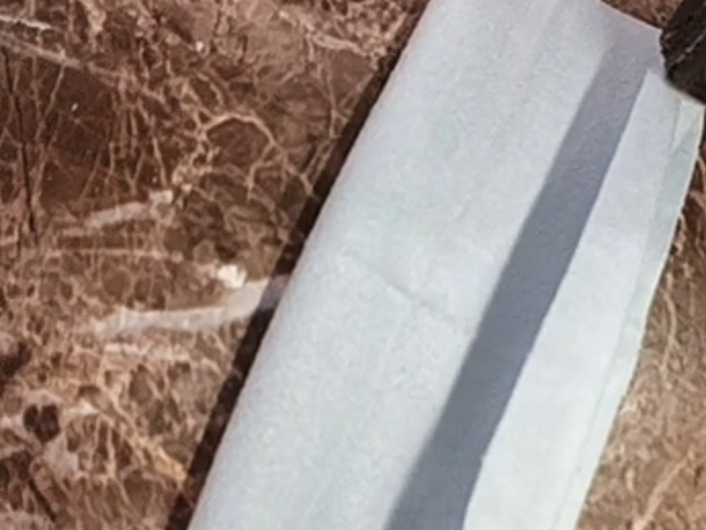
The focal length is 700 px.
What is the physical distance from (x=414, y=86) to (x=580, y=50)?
3.6 centimetres

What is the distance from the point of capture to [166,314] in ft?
0.339

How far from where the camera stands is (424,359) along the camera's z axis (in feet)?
0.359

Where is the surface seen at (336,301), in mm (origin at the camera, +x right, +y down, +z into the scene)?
(-2, 6, 106)

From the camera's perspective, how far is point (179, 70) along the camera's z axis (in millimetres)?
111

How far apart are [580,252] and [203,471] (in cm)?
7.3

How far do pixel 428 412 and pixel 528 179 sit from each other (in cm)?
4.4

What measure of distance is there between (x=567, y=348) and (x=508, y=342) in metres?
0.011

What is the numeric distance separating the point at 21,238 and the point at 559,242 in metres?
0.089

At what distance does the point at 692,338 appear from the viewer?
0.406ft

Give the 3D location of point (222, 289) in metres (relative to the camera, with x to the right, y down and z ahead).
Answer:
(-0.020, 0.004, 0.106)

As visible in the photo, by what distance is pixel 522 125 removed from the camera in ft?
0.398

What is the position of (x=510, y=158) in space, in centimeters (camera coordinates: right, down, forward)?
(2.7, -1.9, 12.0)

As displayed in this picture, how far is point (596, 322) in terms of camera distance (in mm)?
118

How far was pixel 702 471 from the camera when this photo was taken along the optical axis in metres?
0.119

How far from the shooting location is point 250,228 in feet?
0.356

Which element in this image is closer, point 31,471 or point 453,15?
point 31,471

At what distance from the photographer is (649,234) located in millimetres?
123

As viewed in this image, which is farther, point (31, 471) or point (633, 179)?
point (633, 179)
